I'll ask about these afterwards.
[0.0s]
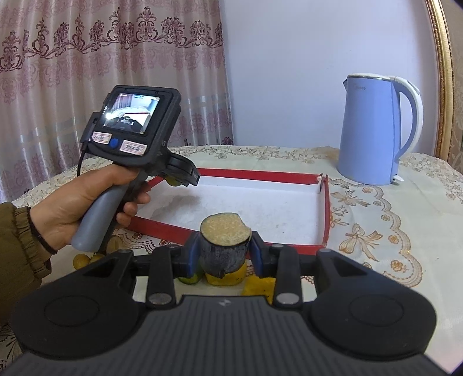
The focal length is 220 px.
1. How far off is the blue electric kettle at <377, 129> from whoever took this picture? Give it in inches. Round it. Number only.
14
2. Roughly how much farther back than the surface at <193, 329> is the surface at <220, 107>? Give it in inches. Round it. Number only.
53
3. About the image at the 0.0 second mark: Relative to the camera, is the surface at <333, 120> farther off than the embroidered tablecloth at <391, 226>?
yes
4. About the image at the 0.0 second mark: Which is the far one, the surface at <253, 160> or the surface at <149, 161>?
surface at <253, 160>
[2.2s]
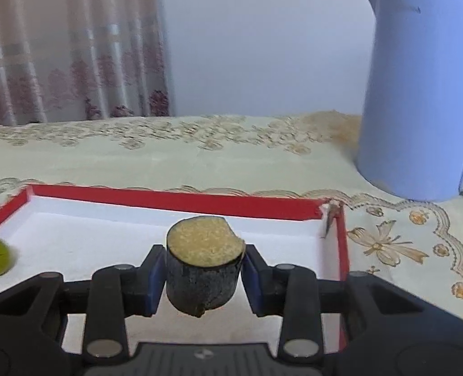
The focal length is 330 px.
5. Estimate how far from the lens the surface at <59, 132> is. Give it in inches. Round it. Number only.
22
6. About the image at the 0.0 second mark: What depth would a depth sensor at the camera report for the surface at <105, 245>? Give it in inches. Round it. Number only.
8
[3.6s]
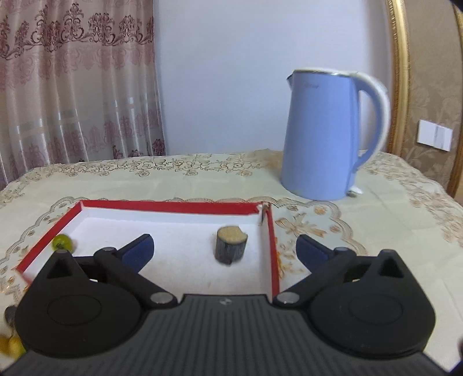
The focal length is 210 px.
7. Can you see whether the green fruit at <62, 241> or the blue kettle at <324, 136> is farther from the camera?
blue kettle
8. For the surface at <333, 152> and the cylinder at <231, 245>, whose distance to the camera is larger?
surface at <333, 152>
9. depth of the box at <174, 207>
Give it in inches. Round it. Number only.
12
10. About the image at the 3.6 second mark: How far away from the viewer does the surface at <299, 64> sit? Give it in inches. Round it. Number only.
33
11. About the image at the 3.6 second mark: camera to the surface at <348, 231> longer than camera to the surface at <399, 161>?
no
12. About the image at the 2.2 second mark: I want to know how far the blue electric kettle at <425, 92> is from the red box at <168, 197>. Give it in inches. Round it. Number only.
11
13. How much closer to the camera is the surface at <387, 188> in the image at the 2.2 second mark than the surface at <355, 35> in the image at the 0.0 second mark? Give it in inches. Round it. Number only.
15
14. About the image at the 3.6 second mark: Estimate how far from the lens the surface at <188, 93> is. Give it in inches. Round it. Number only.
45
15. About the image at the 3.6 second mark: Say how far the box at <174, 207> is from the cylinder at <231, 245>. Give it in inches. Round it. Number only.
5
